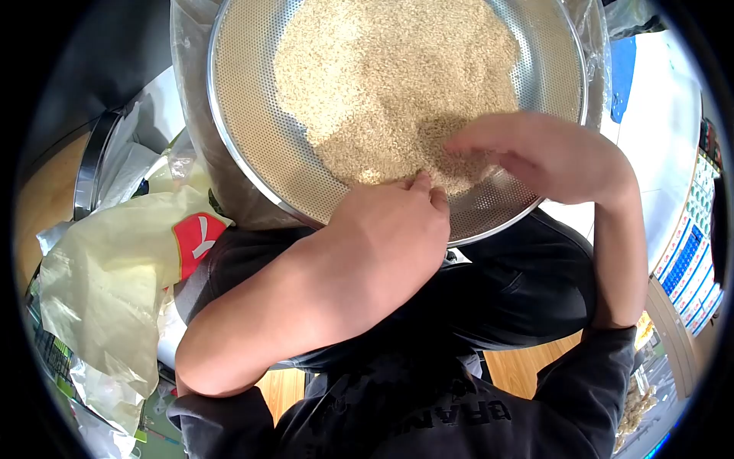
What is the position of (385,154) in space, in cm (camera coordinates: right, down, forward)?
(1.6, -8.5, 25.7)

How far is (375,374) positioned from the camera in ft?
0.821

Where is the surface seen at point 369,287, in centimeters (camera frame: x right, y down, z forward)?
(-0.1, 2.9, 11.5)

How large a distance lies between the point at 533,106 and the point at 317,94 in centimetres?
26.0

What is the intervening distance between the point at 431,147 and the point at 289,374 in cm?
128.7

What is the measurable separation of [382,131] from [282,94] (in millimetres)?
123

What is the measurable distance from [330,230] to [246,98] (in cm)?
17.3

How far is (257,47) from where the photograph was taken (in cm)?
16.8

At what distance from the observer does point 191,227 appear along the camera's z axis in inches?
6.43

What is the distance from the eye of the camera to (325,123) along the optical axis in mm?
231

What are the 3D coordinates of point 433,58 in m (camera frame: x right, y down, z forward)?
(0.069, -0.191, 0.203)

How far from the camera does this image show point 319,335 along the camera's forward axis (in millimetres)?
113

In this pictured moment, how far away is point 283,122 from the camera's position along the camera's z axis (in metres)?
0.226

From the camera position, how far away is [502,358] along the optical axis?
0.701 m

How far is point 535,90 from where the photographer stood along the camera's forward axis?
199mm

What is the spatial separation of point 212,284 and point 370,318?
0.528 feet

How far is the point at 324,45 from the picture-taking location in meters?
0.186
